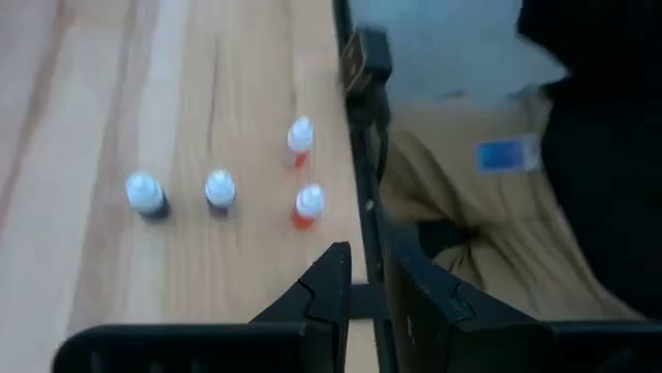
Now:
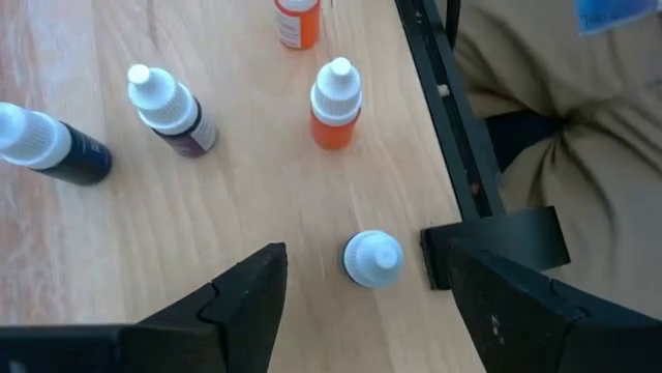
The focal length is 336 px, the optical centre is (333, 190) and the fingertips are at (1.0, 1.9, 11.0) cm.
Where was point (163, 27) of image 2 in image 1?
[216, 139]
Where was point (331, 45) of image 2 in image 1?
[311, 170]
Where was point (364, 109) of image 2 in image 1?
[323, 211]
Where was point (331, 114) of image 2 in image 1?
[305, 213]
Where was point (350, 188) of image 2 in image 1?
[307, 254]
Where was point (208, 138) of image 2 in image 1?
[232, 210]
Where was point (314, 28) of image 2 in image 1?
[303, 161]
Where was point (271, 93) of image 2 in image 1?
[271, 190]
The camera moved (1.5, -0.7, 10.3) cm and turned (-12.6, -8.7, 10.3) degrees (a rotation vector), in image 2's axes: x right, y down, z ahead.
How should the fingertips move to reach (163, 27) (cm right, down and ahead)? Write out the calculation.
Same point in image 1: (216, 139)
Lens distortion: small
With the camera's turn undone = (216, 139) rotated by (12.6, 8.7, -10.3) degrees = (252, 82)
Shift in x = 252 - 163 = 89 px
Pixels from centre = 252 - 333 = -81 px
Depth = (focal length * move right - pixels from centre * move ahead) / shift = (336 * 1.5 - (-81) * 10.3) / 89 = (504 - (-834.3)) / 89 = 1338.3 / 89 = 15.0 cm
Right of the camera = (x - centre x) * depth / focal length = (163 - 333) * 15.0 / 336 = -7.6 cm
Down from the camera = (y - centre y) * depth / focal length = (27 - 190) * 15.0 / 336 = -7.3 cm
Offset = (right, down, depth) - fingertips = (-7.6, -7.3, 15.0) - (1.0, 1.9, 11.0) = (-8.6, -9.2, 4.0) cm
Between the fingers? no
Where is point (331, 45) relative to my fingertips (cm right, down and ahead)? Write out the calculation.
Same point in image 1: (311, 170)
Lens distortion: small
With the camera's turn undone = (311, 170) rotated by (12.6, 8.7, -10.3) degrees = (352, 94)
Shift in y = 94 - 45 = 49 px
Pixels from centre = 94 - 190 = -96 px
Depth = (focal length * move down - pixels from centre * move ahead) / shift = (336 * (-0.7) - (-96) * 10.3) / 49 = (-235.2 - (-988.8)) / 49 = 753.6 / 49 = 15.4 cm
Right of the camera = (x - centre x) * depth / focal length = (331 - 333) * 15.4 / 336 = -0.1 cm
Down from the camera = (y - centre y) * depth / focal length = (45 - 190) * 15.4 / 336 = -6.6 cm
Offset = (right, down, depth) - fingertips = (-0.1, -6.6, 15.4) - (1.0, 1.9, 11.0) = (-1.1, -8.5, 4.4) cm
Between the fingers? no
